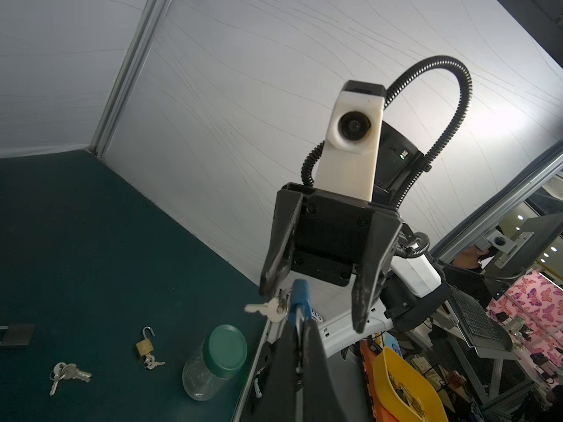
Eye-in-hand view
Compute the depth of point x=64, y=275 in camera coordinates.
Roughly 48.3 cm.
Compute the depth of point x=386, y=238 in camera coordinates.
Roughly 15.4 cm.
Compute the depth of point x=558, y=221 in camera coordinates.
Roughly 46.8 cm.
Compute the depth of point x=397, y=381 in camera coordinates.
Roughly 76.2 cm.
